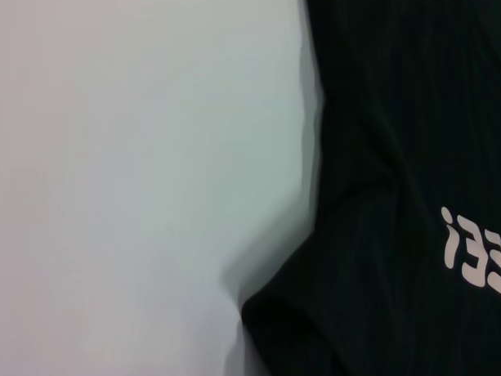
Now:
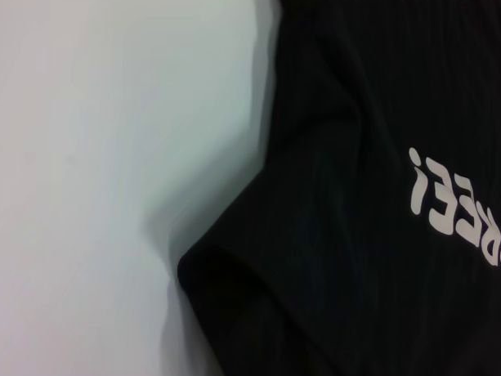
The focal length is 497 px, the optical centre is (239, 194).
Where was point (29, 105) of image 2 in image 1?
[138, 185]
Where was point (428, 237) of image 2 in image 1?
[462, 289]
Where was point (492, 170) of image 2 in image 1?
out of view
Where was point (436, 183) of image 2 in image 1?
[467, 239]
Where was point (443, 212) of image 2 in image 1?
[475, 266]
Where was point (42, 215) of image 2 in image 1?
[147, 271]
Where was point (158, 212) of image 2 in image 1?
[230, 268]
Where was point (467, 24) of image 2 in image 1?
[493, 89]
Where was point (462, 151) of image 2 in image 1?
[491, 208]
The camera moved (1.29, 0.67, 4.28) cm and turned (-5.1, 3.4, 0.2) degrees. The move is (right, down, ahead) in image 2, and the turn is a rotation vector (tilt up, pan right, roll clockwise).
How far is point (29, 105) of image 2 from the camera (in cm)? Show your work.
In image 1: (138, 185)
Lens distortion: small
Without the rotation = (138, 185) rotated by (5.1, -3.4, -0.2) degrees = (106, 141)
Parallax in x = 106 − 29 = 77 px
Pixels from centre = 106 − 239 = -133 px
Depth = (focal length × move right − pixels from centre × move ahead) ÷ parallax = (497 × 1.29 − (-133) × 4.28) ÷ 77 = (641.13 − (-569.24)) ÷ 77 = 1210.37 ÷ 77 = 15.7 cm
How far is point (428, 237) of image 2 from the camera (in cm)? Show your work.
In image 1: (462, 289)
Lens distortion: small
Without the rotation = (462, 289) rotated by (5.1, -3.4, -0.2) degrees = (425, 241)
Parallax in y = 241 − 237 = 4 px, too small to triangulate
Depth by eye ≈ 32.4 cm
